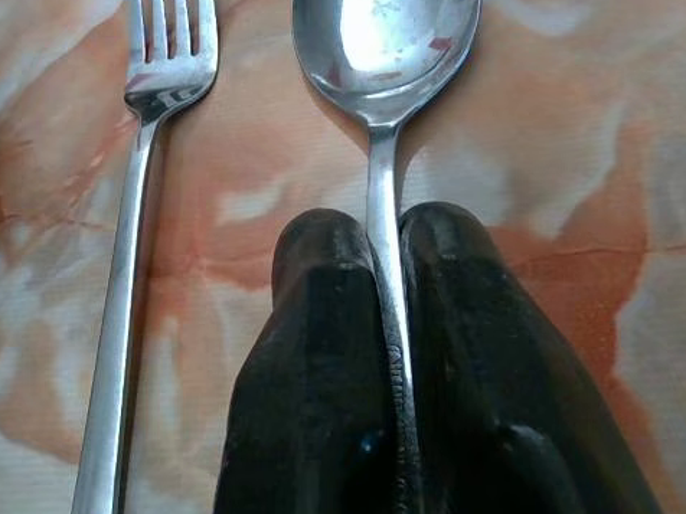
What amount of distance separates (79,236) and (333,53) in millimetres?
66

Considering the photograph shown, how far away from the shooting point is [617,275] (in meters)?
0.10

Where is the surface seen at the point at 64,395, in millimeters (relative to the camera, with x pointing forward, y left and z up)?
(106, 52, -26)

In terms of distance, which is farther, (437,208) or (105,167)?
(105,167)

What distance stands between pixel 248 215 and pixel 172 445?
45 millimetres

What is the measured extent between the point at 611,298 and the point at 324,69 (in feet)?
0.21

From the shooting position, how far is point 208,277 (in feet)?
0.36

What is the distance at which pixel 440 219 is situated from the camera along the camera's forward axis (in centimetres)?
8.8

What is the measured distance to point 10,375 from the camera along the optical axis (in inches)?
4.36

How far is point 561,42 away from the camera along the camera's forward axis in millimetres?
120

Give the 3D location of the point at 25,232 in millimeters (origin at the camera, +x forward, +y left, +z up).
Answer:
(124, 71, 5)

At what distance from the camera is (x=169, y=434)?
0.10 meters

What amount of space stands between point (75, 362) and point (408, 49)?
0.287ft

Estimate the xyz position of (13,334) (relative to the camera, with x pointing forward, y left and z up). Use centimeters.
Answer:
(11.5, 6.7, -1.6)

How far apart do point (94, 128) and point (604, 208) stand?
11.2 centimetres

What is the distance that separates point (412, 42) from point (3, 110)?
0.11 meters

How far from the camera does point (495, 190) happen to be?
112 millimetres

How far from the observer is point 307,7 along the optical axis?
0.378 ft

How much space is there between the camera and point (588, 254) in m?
0.10
